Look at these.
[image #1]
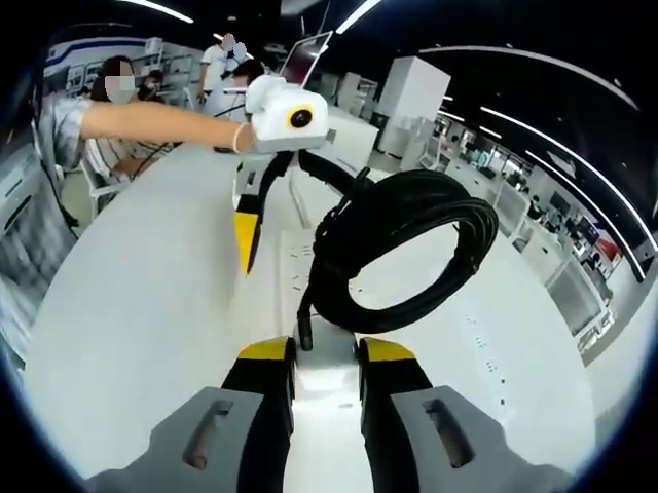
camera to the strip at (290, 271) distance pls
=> Maybe 228mm.
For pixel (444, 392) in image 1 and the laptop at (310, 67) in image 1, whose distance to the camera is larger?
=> the laptop at (310, 67) in image 1
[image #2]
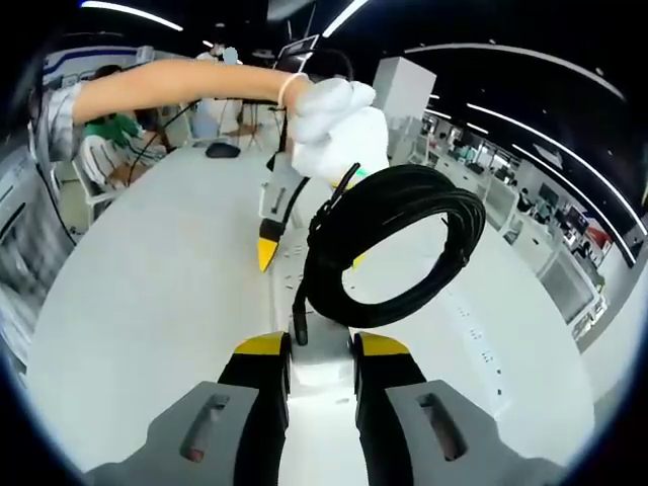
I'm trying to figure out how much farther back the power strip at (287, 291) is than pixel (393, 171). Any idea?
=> About 138mm.
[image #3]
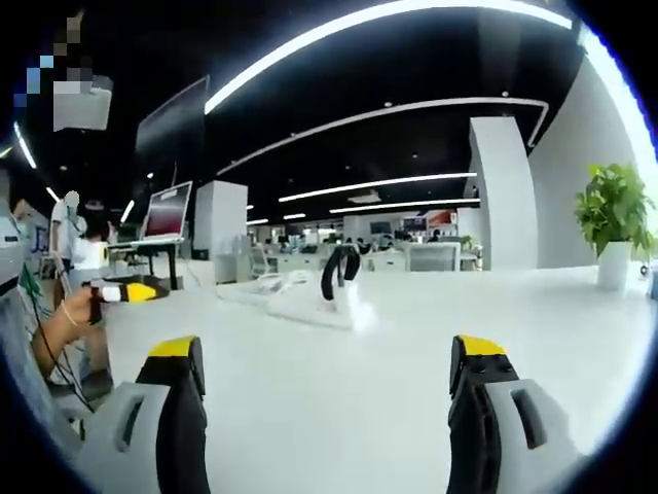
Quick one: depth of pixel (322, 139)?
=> It's about 3595mm away.
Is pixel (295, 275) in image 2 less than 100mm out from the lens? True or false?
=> false
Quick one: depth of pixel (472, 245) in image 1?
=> Roughly 96mm.
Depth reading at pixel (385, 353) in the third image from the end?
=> About 92mm from the camera.
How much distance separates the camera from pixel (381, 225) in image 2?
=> Approximately 77mm.
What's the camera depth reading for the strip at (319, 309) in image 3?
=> Roughly 389mm from the viewpoint.
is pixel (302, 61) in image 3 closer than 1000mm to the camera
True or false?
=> false
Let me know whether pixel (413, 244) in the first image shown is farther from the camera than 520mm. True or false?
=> false
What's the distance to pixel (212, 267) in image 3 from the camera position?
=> Maybe 2131mm.
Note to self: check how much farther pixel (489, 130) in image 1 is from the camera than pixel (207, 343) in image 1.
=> Just about 3207mm.
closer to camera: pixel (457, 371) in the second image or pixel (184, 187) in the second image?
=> It looks like pixel (457, 371) in the second image is nearer.
